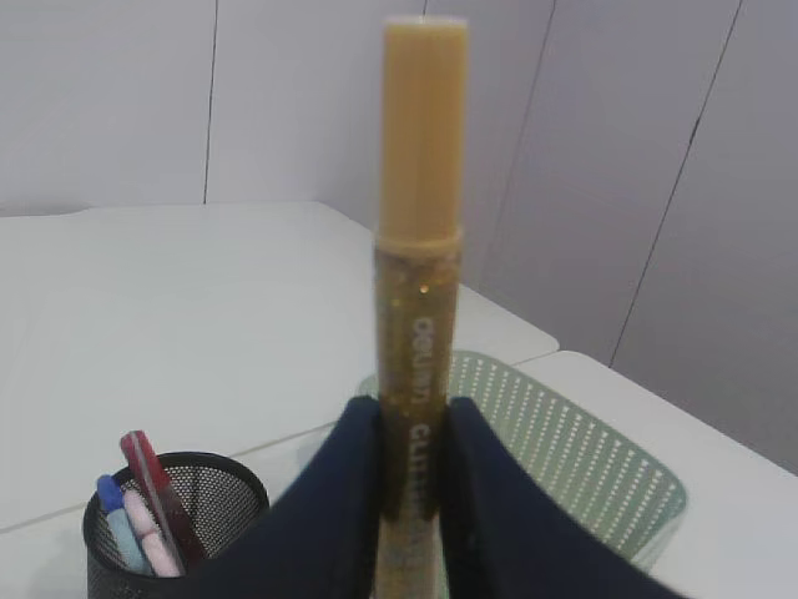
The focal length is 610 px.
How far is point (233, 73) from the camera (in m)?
0.970
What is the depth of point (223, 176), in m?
1.031
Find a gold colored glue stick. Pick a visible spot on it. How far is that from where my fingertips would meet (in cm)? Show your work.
Where the fingertips would meet: pixel (411, 440), depth ≈ 12.0 cm
Gold colored glue stick: pixel (420, 238), depth ≈ 9.0 cm
Forward = object depth - fingertip depth = 9.0 - 12.0 = -3.0 cm
Right of the fingertips ≈ 0.1 cm
Down from the fingertips ≈ -3.8 cm
Distance = sqrt(forward^2 + right^2 + down^2) = sqrt((-3.0)^2 + 0.1^2 + (-3.8)^2) = 4.8 cm
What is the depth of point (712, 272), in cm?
114.1
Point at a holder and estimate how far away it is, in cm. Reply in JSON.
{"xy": [213, 501], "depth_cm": 33.6}
